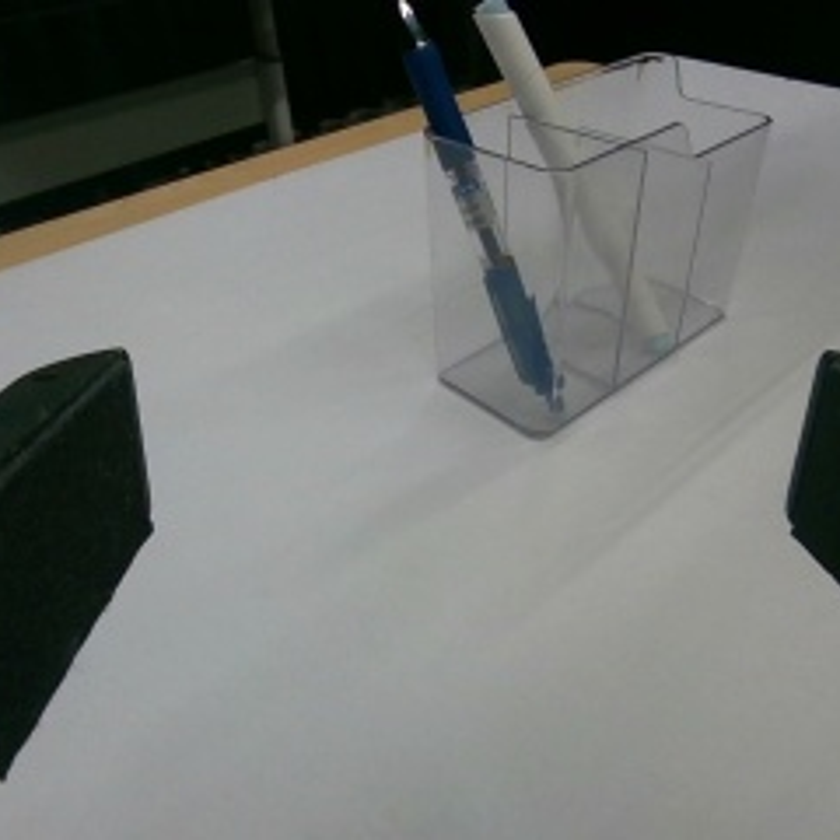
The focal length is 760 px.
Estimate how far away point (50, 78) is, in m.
1.836
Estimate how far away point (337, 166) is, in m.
0.512
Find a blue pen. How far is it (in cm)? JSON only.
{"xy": [512, 302], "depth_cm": 25.7}
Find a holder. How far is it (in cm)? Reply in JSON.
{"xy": [621, 190], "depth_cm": 23.7}
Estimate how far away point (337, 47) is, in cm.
247.2
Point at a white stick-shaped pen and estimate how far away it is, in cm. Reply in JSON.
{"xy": [614, 236], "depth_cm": 24.7}
